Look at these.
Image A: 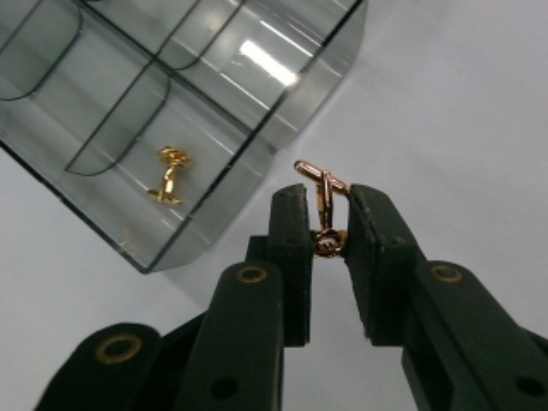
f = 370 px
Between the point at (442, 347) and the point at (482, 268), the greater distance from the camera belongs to the point at (482, 268).
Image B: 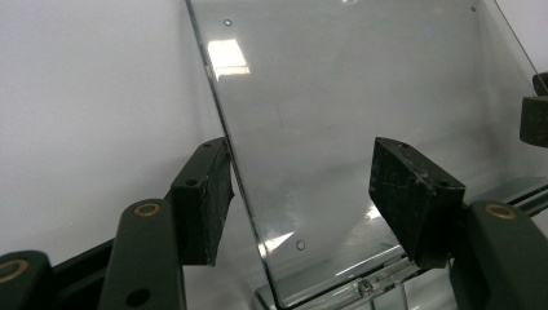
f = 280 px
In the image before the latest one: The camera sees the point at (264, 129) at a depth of 12.6 centimetres.
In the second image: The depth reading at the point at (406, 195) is 7.8 centimetres.
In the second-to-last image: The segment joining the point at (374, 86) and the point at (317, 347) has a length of 11.6 centimetres.
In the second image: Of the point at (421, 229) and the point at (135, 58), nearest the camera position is the point at (421, 229).
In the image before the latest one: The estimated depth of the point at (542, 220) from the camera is 14.4 centimetres.
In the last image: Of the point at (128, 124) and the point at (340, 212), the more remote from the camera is the point at (340, 212).
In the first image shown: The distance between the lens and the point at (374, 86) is 16.2 centimetres.
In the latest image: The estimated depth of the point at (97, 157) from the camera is 9.9 centimetres.
